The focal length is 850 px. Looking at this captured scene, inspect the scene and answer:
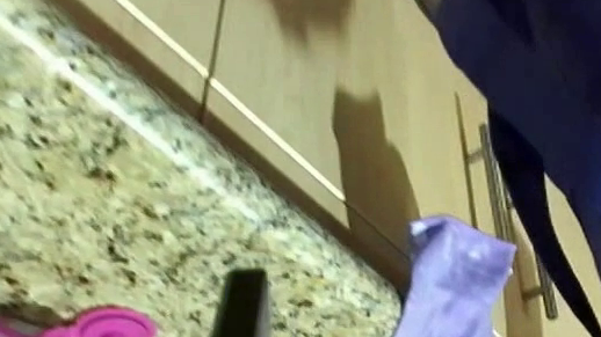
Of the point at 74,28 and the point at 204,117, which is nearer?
the point at 74,28

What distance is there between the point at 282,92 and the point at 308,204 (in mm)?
88

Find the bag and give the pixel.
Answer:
[583, 31]

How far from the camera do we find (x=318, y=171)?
0.614 m

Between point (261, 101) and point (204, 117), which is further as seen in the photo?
point (261, 101)

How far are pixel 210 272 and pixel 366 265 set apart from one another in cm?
10.5

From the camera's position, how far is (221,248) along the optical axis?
0.533m

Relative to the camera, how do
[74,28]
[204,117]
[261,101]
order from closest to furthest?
[74,28], [204,117], [261,101]

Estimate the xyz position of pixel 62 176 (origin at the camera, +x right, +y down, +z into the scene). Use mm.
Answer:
(-133, 5, 486)

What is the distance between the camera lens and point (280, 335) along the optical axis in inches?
23.37

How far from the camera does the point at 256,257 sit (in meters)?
0.540

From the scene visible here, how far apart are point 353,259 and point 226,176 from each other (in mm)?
113

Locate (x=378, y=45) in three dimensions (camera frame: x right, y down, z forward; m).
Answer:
(0.076, -0.118, 0.823)

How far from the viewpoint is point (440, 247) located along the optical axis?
1.961ft

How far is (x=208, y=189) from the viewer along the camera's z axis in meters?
0.494

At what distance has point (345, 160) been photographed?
657 mm

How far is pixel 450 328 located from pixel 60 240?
273 millimetres

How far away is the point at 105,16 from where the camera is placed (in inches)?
19.46
